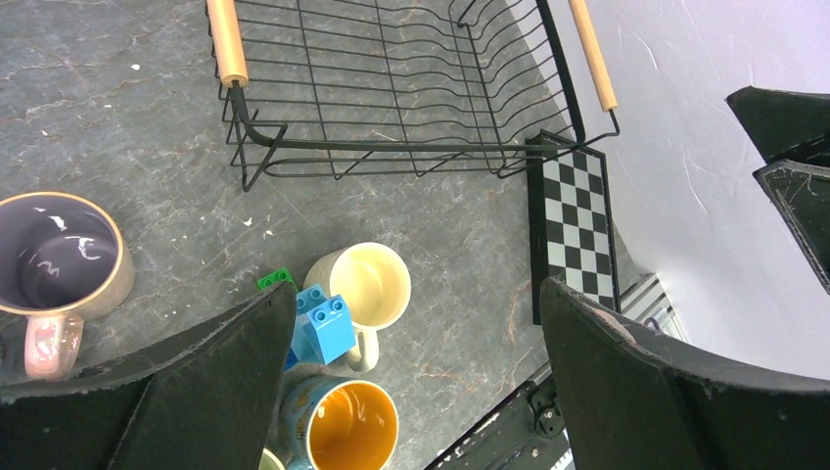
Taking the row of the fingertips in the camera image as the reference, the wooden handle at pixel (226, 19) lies above it.
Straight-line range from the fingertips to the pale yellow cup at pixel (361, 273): 0.37m.
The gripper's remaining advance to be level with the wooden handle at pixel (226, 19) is 0.23m.
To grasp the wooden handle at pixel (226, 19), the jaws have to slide left.
